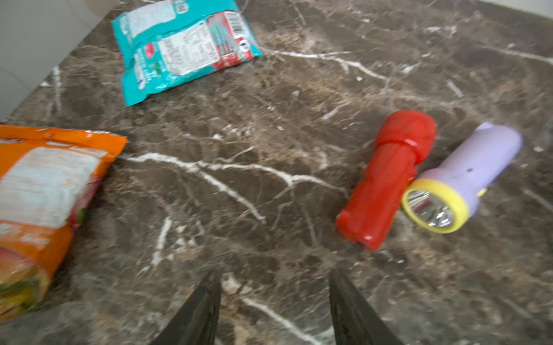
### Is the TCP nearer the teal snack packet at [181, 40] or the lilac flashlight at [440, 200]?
The lilac flashlight

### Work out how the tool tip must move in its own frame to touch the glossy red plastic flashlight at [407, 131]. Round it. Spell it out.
Twelve centimetres right / four centimetres up / ten centimetres forward

